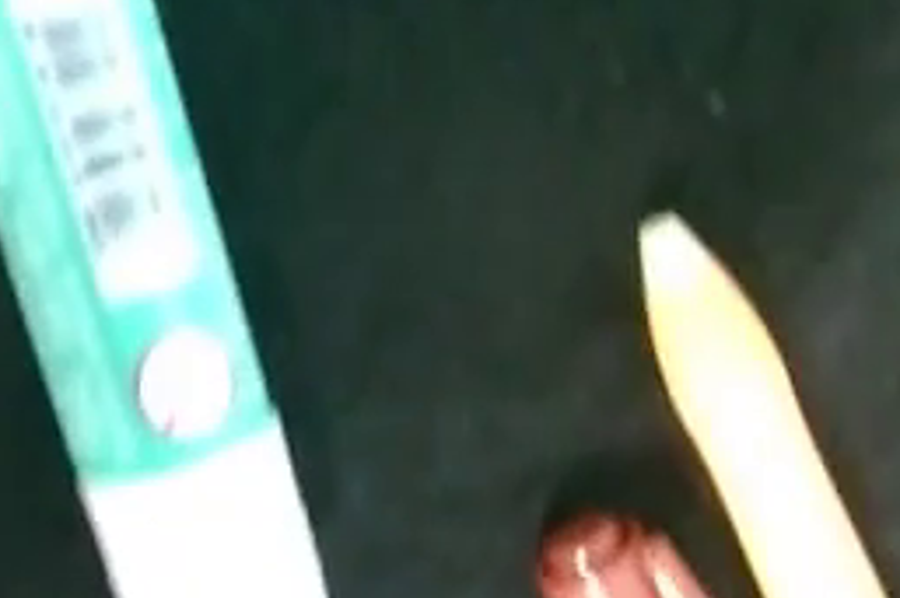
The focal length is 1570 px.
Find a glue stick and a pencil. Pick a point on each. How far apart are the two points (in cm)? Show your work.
Glue stick: pixel (96, 222), depth ~ 14.6 cm
Pencil: pixel (789, 480), depth ~ 16.4 cm
Difference across the image ~ 7.4 cm
Depth difference = 16.4 - 14.6 = 1.8 cm
Total distance = sqrt(difference across the image**2 + depth difference**2) = sqrt(7.4**2 + 1.8**2) = 7.6 cm
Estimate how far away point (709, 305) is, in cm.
16.0
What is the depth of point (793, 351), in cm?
17.0
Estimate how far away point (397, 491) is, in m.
0.171
